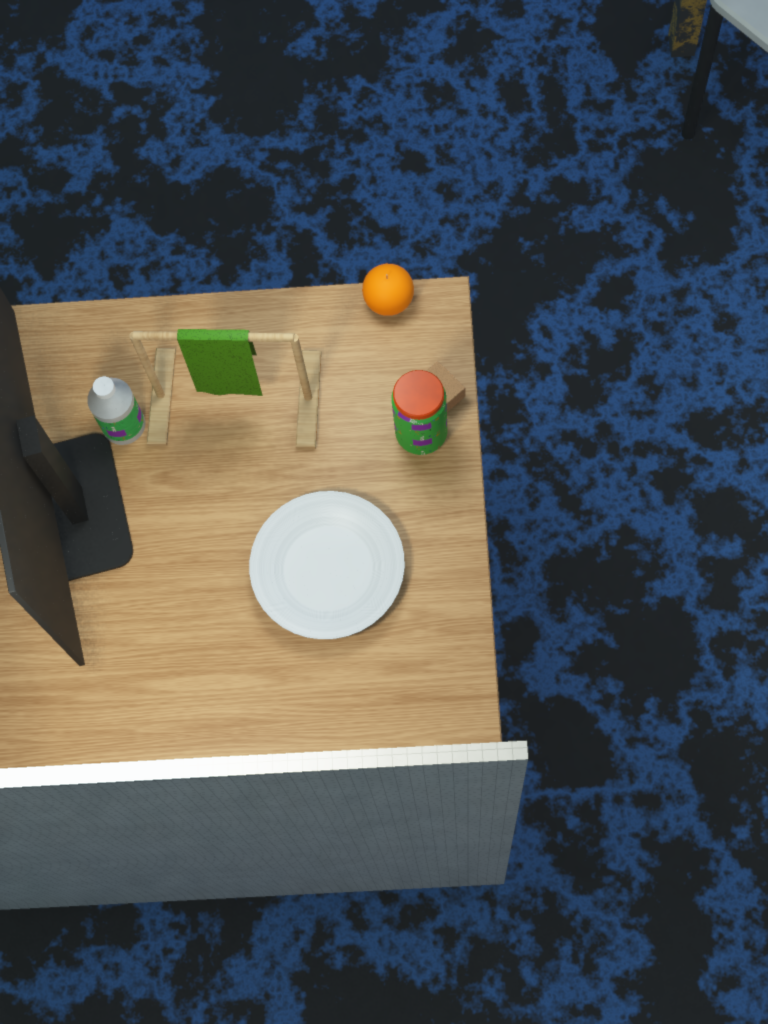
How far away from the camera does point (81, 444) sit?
2.34 m

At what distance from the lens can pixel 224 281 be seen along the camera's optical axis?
3.23 m

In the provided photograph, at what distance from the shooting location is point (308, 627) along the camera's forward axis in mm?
2213

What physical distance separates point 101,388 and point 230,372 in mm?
186

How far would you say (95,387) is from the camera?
2.22m

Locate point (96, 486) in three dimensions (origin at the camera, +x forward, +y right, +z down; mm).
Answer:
(2312, -431, -38)

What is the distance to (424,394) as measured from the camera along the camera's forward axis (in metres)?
2.19

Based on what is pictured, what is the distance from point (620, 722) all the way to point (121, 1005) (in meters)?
1.04

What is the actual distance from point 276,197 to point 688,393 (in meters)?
0.97

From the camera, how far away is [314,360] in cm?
236.2

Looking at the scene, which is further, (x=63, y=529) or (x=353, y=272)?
(x=353, y=272)

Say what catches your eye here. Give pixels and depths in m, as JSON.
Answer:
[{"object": "plate", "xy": [326, 565], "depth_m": 2.258}, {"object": "monitor", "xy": [31, 507], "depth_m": 2.011}]

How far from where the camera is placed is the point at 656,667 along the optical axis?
290.3cm

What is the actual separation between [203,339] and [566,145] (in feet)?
4.67

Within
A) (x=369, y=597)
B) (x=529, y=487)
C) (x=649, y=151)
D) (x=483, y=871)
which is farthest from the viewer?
(x=649, y=151)

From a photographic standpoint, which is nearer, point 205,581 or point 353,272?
point 205,581

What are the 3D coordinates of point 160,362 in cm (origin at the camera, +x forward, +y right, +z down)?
(237.5, -34.4, -23.0)

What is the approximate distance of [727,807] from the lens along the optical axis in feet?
9.21
